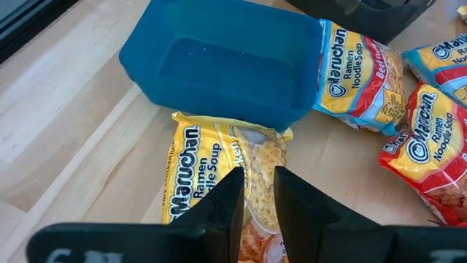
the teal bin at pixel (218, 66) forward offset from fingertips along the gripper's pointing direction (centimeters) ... 21.8
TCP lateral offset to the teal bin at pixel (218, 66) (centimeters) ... 3.3 to the left
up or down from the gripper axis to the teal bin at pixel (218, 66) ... up
